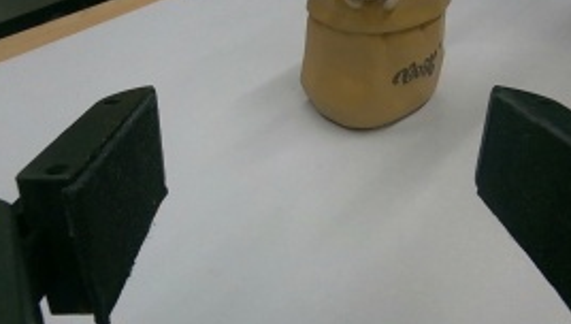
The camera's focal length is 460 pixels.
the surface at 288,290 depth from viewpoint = 0.19m
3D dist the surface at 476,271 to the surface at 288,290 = 0.08m
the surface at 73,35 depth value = 0.40m
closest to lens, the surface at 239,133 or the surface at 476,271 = the surface at 476,271
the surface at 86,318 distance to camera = 0.19m
